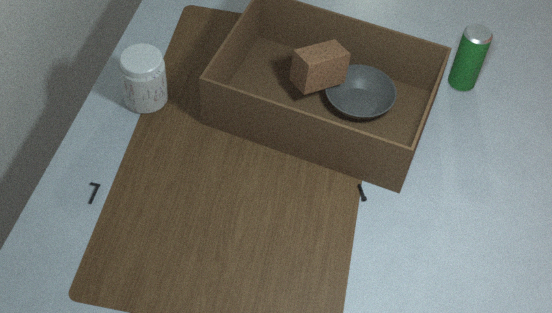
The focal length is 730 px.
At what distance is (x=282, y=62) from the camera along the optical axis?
144.2 centimetres

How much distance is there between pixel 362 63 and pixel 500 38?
12.60 inches

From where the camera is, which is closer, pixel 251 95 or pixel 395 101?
pixel 251 95

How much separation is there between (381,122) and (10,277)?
2.284 feet

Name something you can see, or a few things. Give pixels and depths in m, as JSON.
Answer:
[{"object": "jar", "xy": [143, 78], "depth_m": 1.275}, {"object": "can", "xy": [470, 57], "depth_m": 1.345}, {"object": "bowl", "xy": [363, 92], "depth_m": 1.397}, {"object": "box", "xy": [319, 66], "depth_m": 1.292}]

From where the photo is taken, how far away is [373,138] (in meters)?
1.185

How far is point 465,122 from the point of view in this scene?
137.3 cm

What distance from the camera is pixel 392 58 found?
1.387 meters

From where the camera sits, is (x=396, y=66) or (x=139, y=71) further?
(x=396, y=66)

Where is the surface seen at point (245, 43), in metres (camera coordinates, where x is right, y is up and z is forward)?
(-0.059, 0.219, 1.415)

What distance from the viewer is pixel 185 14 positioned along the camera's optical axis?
4.986 ft

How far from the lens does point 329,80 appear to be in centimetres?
133.1

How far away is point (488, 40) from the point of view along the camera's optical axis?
1320mm

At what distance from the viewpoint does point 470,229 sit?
1226 millimetres

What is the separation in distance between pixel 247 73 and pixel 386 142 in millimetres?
363

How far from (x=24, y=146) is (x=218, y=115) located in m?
0.439

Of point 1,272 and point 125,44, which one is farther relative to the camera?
point 125,44

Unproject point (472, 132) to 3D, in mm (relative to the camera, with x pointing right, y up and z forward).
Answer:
(367, 44, 1358)
